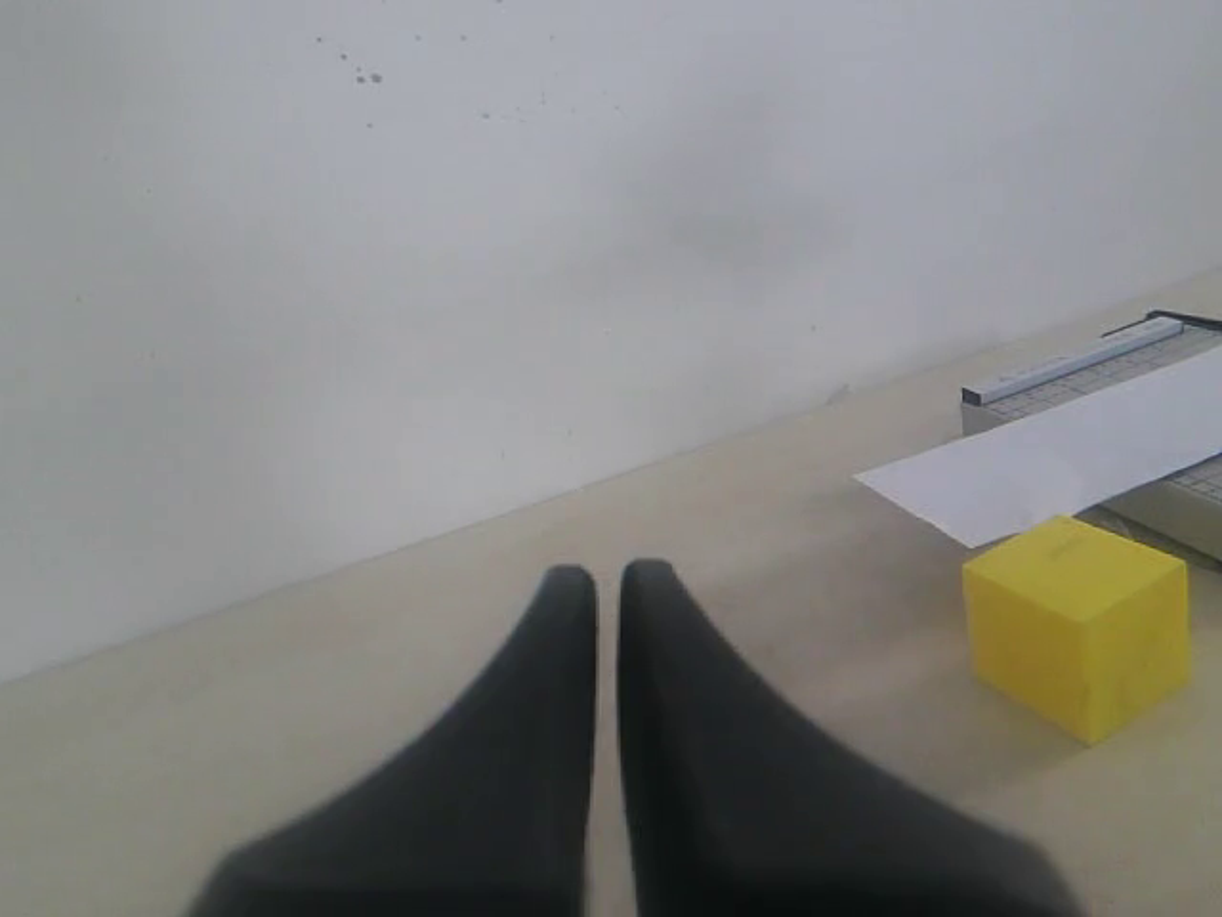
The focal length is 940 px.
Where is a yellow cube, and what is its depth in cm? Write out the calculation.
Location: (1074, 623)
Endpoints: (1076, 520), (1076, 738)
Apparent size = 738 - 520 = 218 px
Actual size ≈ 9.1 cm
Distance from the camera = focal length × actual size / apparent size = 940 × 9.1 / 218 = 39.2 cm
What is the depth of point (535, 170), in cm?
63.5
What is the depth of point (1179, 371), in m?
0.57
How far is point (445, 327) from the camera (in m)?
0.65
